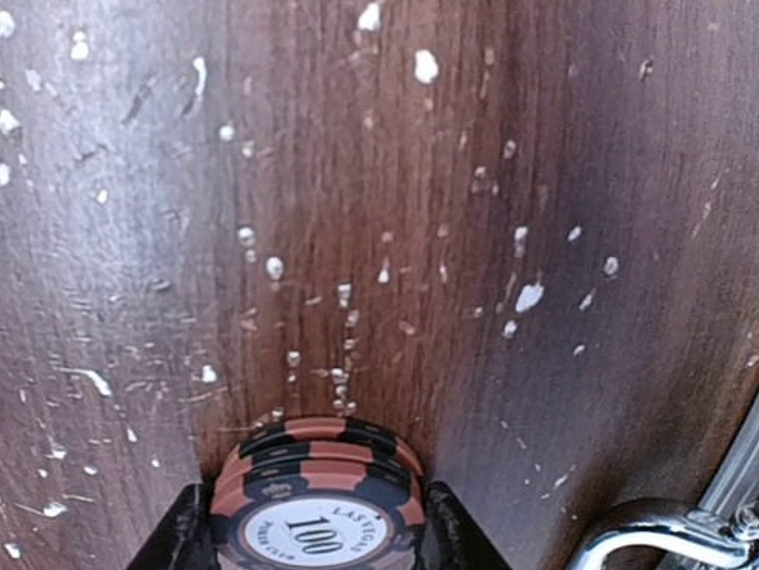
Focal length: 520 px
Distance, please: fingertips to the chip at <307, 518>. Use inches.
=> Looks like 0.7 in.
